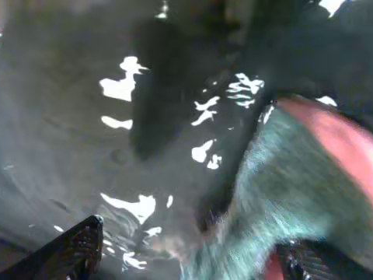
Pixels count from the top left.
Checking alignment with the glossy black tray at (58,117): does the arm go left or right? Left.
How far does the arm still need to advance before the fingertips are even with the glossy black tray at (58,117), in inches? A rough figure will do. Approx. 1 inch.
